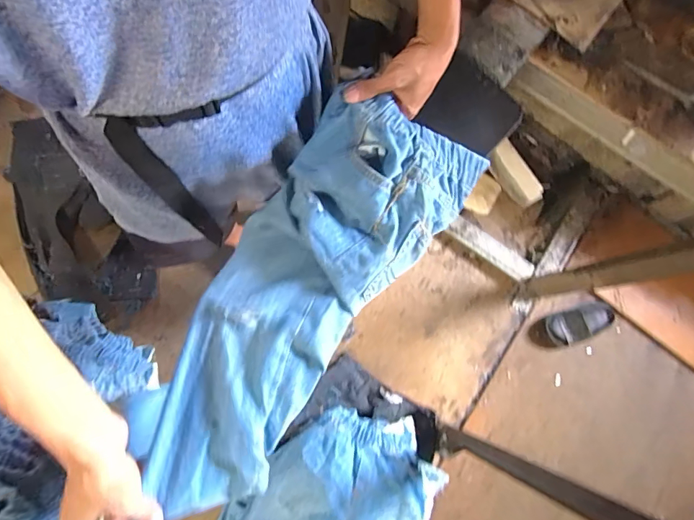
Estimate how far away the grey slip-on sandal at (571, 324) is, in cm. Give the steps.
Endpoints: (529, 339), (614, 311)
Physical size ~ 27.7 cm
Size in the image = sqrt((614 - 529)**2 + (339 - 311)**2) = 89 px
Focal length ~ 440 px
Depth = focal length * physical size / size in the image = 440 * 27.7 / 89 = 136.9 cm
